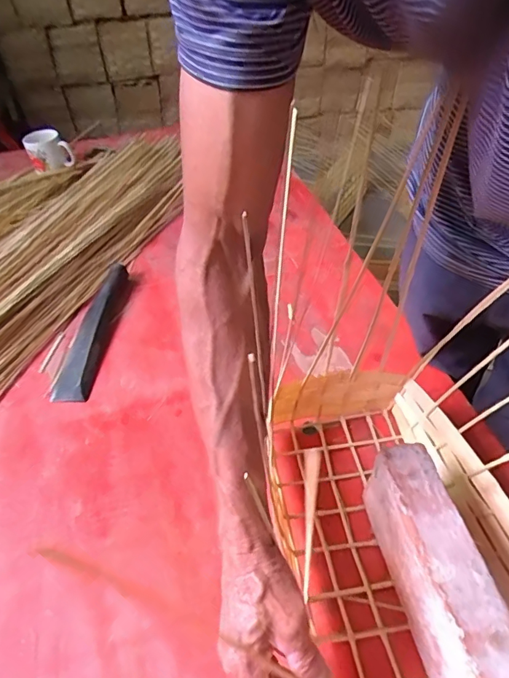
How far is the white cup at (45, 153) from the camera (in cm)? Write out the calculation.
Opposite edges: (39, 129), (58, 169)
True span parallel to the image plane ≈ 10.2 cm
Span in pixels = √((58 - 39)² + (169 - 129)²) = 44 px
Focal length ≈ 460 px
Depth = focal length · true span / span in pixels = 460 · 10.2 / 44 = 106.6 cm
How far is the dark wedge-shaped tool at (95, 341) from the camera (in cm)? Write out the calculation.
Opposite edges: (121, 264), (66, 402)
True span parallel to the image plane ≈ 23.8 cm
Span in pixels = √((121 - 66)² + (402 - 264)²) = 149 px
Depth = focal length · true span / span in pixels = 460 · 23.8 / 149 = 73.5 cm
